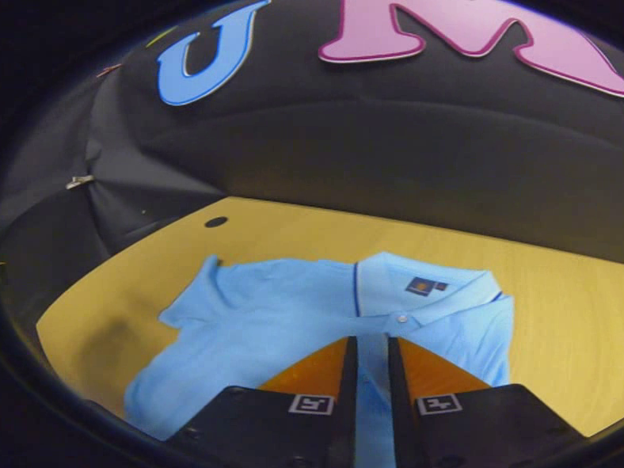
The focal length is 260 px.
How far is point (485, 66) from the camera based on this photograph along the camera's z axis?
16.5 cm

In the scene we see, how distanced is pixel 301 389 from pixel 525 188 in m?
0.354

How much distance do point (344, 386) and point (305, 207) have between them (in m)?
0.461

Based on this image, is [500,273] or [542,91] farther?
[500,273]

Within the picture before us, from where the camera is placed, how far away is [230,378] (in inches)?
8.14

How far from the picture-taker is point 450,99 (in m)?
0.220

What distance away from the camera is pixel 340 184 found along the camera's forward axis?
427 mm

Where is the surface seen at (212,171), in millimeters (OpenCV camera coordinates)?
(-264, -179, 601)

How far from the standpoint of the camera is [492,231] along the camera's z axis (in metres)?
0.322

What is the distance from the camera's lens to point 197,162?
0.584m

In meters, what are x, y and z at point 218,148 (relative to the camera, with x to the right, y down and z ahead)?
(-0.219, -0.214, 0.516)

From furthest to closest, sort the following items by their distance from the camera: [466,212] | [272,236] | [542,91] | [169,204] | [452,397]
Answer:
[169,204], [272,236], [466,212], [542,91], [452,397]

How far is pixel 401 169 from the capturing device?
33.4cm

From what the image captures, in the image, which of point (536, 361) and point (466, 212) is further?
point (466, 212)

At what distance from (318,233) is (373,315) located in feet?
0.722

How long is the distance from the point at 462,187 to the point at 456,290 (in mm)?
164

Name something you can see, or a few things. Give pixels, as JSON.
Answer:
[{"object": "shirt", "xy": [275, 321]}]

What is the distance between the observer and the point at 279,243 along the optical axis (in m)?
0.438
